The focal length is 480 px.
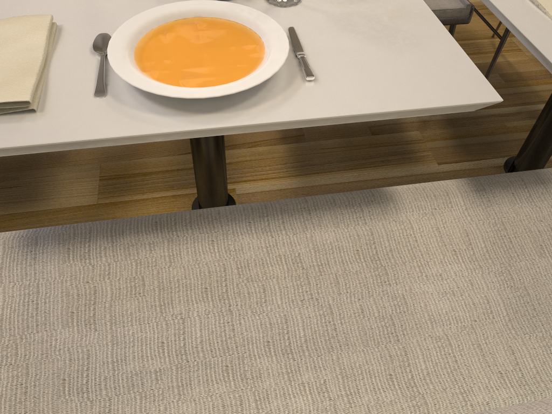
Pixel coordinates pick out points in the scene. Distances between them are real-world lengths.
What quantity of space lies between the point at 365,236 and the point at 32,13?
81 cm

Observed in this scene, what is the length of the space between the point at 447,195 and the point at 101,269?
0.70 metres

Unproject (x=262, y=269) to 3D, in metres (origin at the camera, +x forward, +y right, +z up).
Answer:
(0.89, -0.03, -0.15)

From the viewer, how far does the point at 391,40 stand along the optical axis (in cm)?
95

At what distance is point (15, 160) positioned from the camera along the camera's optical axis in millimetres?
1744

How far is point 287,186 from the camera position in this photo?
1702 mm

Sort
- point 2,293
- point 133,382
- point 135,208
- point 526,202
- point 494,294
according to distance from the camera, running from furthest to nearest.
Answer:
point 135,208 > point 526,202 > point 494,294 > point 2,293 > point 133,382

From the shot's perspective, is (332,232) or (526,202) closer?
(332,232)

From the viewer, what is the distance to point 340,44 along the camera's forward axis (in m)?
0.93

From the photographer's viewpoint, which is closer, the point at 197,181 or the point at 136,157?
the point at 197,181

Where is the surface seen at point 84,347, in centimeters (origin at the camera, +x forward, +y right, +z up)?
(81, -32, -27)

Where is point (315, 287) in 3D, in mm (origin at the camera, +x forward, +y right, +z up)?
(885, 72, -185)

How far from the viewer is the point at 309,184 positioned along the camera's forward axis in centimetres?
171

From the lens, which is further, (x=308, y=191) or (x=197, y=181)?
(x=308, y=191)

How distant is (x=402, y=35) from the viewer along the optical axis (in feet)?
3.15

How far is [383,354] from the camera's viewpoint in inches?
32.9

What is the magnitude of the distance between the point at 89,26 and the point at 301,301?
2.21ft

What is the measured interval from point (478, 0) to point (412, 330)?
2.44 m

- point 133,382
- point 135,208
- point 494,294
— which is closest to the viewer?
point 133,382

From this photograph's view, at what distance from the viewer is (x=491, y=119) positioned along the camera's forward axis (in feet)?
6.54

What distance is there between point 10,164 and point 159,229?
1.11m

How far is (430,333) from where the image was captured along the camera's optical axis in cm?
86

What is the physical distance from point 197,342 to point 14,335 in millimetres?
306
